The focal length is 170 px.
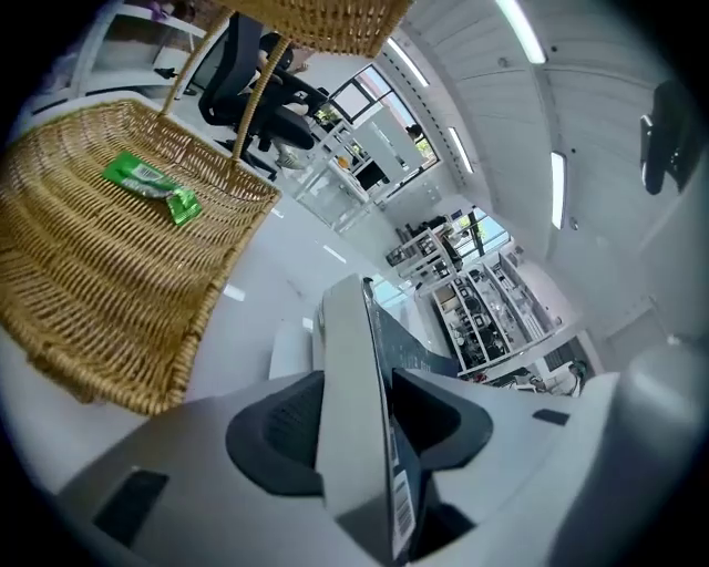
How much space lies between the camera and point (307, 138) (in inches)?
24.03

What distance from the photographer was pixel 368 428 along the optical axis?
0.237 ft

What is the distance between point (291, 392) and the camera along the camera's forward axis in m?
0.07

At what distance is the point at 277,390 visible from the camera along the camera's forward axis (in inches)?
2.71

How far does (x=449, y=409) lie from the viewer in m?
0.06

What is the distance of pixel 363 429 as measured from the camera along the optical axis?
72mm

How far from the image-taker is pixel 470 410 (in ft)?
0.17
